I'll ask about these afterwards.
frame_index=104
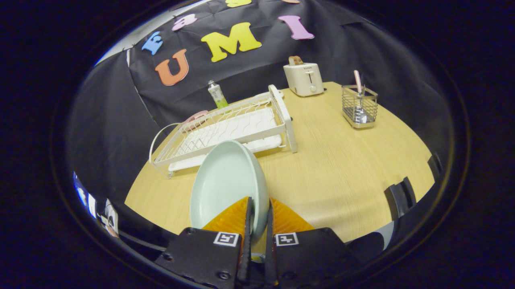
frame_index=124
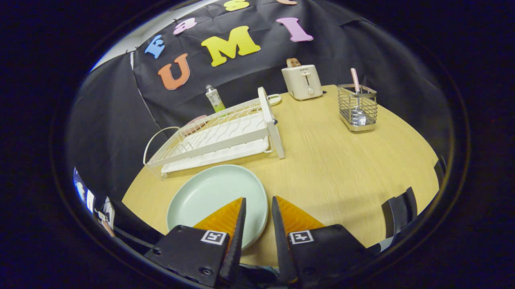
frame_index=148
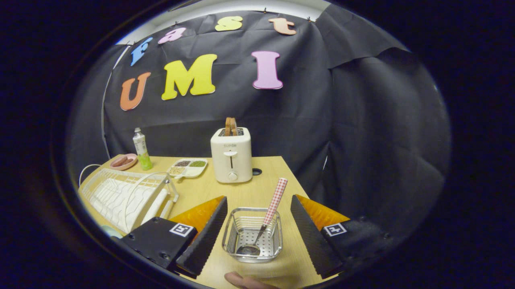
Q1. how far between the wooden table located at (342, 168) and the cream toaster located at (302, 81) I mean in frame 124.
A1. around 441 millimetres

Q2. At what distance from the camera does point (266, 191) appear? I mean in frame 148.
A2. around 417 millimetres

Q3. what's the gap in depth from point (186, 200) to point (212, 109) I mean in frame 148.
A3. around 337 millimetres

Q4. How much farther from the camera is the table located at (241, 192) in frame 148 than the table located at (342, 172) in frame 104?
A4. 186 millimetres

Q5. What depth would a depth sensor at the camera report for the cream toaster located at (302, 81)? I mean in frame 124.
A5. around 458 millimetres

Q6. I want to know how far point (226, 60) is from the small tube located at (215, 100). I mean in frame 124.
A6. around 413 millimetres

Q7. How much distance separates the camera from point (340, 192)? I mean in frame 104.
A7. around 182 millimetres

